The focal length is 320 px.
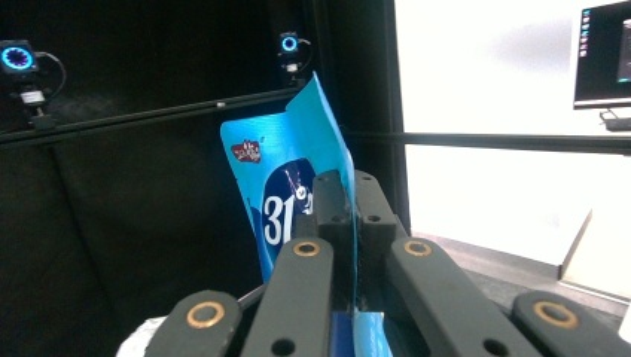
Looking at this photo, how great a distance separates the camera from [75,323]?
1048 millimetres

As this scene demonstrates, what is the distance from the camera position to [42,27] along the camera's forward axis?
916 mm

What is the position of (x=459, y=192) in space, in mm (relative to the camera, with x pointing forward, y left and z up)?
(1721, -769, -78)

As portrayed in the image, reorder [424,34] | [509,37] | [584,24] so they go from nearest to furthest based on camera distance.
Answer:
[584,24], [509,37], [424,34]

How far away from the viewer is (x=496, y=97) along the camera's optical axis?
147.1 centimetres

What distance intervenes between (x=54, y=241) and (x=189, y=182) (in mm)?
447

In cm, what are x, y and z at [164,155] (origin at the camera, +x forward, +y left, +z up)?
(116.4, 54.2, 8.2)

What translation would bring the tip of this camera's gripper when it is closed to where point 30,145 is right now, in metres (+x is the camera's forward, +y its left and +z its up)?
(0.758, 0.779, 0.096)

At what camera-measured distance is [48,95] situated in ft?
2.999

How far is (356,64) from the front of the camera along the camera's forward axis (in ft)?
4.503

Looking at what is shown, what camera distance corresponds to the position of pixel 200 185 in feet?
4.158

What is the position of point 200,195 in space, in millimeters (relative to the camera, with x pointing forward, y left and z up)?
(1273, 451, -69)

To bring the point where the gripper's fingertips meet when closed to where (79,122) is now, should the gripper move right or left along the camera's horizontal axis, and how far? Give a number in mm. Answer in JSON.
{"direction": "left", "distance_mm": 703}

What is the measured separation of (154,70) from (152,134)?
22.0 centimetres

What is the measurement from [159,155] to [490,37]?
1.448 meters

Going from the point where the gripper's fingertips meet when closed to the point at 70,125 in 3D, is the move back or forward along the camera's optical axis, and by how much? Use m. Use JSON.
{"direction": "forward", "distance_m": 0.812}

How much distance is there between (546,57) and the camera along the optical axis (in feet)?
4.223

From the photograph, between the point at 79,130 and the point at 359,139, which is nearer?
the point at 79,130

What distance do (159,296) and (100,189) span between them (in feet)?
1.501

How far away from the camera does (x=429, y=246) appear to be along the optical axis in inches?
2.81

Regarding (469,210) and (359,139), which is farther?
(469,210)

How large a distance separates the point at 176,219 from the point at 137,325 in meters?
0.403

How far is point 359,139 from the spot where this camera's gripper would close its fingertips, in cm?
135.7

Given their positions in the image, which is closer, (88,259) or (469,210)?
(88,259)

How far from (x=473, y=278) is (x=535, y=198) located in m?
0.475

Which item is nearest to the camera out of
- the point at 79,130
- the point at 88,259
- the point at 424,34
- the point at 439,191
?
the point at 79,130

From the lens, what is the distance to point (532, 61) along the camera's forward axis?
132.7 cm
